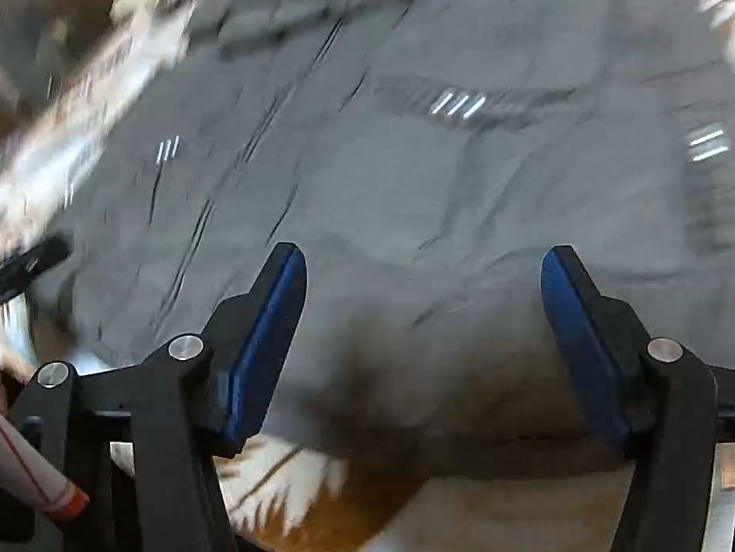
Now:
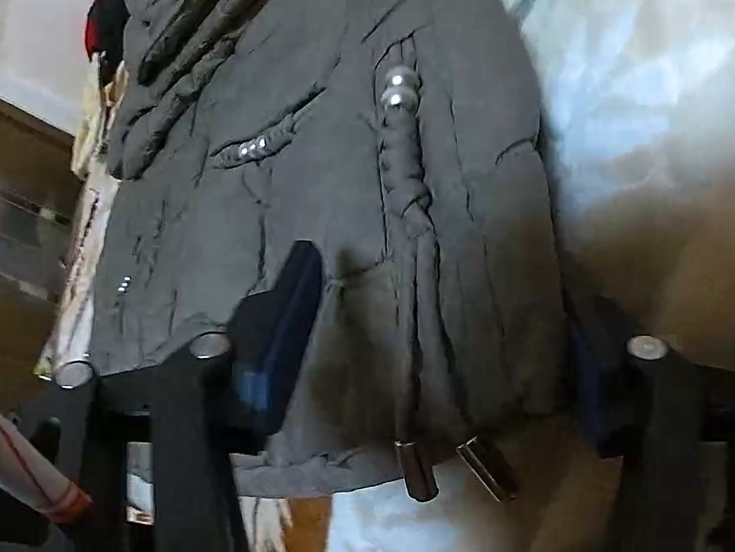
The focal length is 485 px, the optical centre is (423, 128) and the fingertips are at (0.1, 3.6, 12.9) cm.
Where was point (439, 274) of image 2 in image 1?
out of view
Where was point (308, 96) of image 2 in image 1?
[554, 95]
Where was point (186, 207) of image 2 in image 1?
[323, 120]
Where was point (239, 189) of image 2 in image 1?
[427, 139]
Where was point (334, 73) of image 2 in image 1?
[601, 91]
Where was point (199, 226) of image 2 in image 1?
[344, 148]
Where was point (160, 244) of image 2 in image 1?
[261, 139]
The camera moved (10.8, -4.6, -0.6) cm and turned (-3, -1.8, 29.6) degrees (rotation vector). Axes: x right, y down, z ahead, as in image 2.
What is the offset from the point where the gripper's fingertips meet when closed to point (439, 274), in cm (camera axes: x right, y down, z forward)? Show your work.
Match in image 1: out of view, so can't triangulate
Estimated depth ≈ 12.5 cm
Right of the camera = (x - centre x) * depth / focal length = (439 - 423) * 12.5 / 485 = 0.4 cm
Down from the camera = (y - centre y) * depth / focal length = (274 - 128) * 12.5 / 485 = 3.8 cm
Offset = (right, down, depth) - fingertips = (0.4, 3.8, 12.5) - (0.1, 3.6, 12.9) = (0.3, 0.2, -0.4) cm
Is that point where the fingertips would close? yes
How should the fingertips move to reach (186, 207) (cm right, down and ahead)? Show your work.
Match in image 1: (323, 120)
Lens distortion: too large to triangulate
Estimated depth ≈ 28.9 cm
Right of the camera ≈ -15.6 cm
Down from the camera ≈ 5.2 cm
Offset = (right, down, depth) - fingertips = (-15.6, 5.2, 28.9) - (0.1, 3.6, 12.9) = (-15.7, 1.6, 16.0) cm
Is that point where the fingertips would close? no
